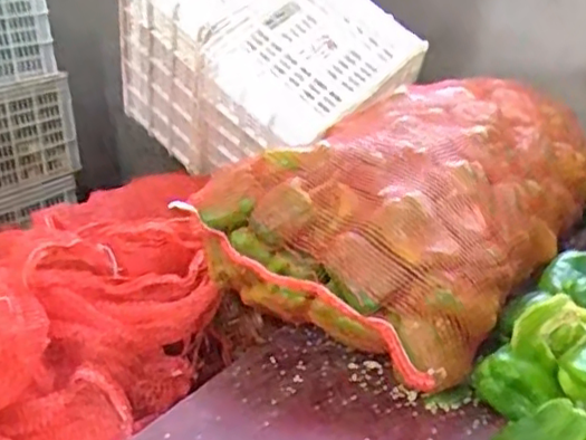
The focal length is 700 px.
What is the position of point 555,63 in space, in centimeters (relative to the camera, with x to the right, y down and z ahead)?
(52.0, -31.1, 139.7)

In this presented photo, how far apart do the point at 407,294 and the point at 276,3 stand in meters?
0.724

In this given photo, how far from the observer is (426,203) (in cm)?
87.5

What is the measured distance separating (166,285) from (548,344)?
0.620 meters

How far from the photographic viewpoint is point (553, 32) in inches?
54.65

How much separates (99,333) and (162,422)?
246 millimetres

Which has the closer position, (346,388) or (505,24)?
(346,388)

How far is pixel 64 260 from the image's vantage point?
111.0cm

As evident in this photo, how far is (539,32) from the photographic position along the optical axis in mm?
1389

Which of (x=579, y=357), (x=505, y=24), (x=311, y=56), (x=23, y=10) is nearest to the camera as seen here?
(x=579, y=357)

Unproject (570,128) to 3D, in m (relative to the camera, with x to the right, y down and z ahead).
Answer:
(0.451, -0.148, 1.143)

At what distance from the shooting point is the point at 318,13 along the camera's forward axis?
1.231 metres

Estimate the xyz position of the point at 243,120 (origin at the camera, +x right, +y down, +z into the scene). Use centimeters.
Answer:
(-9.2, -18.7, 131.2)

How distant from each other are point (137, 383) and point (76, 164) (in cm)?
105.1

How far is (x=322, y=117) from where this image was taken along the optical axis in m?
1.260

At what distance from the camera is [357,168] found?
94.0cm

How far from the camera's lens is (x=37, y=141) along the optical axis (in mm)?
1826

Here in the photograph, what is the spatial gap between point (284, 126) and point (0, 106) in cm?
82.4

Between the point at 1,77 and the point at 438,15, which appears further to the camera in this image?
the point at 1,77

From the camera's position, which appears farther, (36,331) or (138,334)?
(138,334)

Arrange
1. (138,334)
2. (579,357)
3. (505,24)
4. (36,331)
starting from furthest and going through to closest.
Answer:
(505,24) → (138,334) → (36,331) → (579,357)

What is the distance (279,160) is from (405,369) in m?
0.317

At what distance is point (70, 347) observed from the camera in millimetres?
1020
